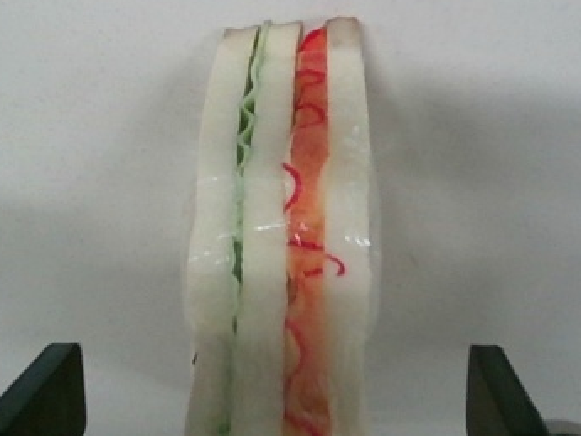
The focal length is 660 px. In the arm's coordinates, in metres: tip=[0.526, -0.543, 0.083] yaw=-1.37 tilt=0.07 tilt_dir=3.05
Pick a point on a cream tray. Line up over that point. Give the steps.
Cream tray: at (578, 137)
Where the gripper would land: (281, 354)
Offset right in the image ~ 0.100 m
Offset up in the image ~ 0.038 m
Image right, in the arm's axes = (cos(yaw), sin(yaw)) = (cos(-1.37), sin(-1.37)) = (0.199, -0.980)
Image up, in the arm's axes = (-sin(yaw), cos(yaw)) = (0.980, 0.199)
Move = offset right * image right + offset up * image up = 0.100 * (0.199, -0.980) + 0.038 * (0.980, 0.199) = (0.057, -0.090) m
New position = tip + move = (0.526, -0.543) + (0.057, -0.090) = (0.583, -0.633) m
Length of the move = sqrt(0.057**2 + (-0.090)**2) = 0.107 m
Lined up already (within 0.02 m)? 0.107 >= 0.02, so no
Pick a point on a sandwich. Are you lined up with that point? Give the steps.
Sandwich: at (285, 288)
Where the gripper would land: (281, 354)
Offset right in the image ~ 0.001 m
Offset up in the image ~ 0.013 m
Image right, in the arm's axes = (cos(yaw), sin(yaw)) = (cos(-1.37), sin(-1.37)) = (0.199, -0.980)
Image up, in the arm's axes = (-sin(yaw), cos(yaw)) = (0.980, 0.199)
Move = offset right * image right + offset up * image up = 0.001 * (0.199, -0.980) + 0.013 * (0.980, 0.199) = (0.013, 0.002) m
New position = tip + move = (0.526, -0.543) + (0.013, 0.002) = (0.539, -0.541) m
Length of the move = sqrt(0.013**2 + 0.002**2) = 0.013 m
Lined up (within 0.02 m)? 0.013 < 0.02, so yes
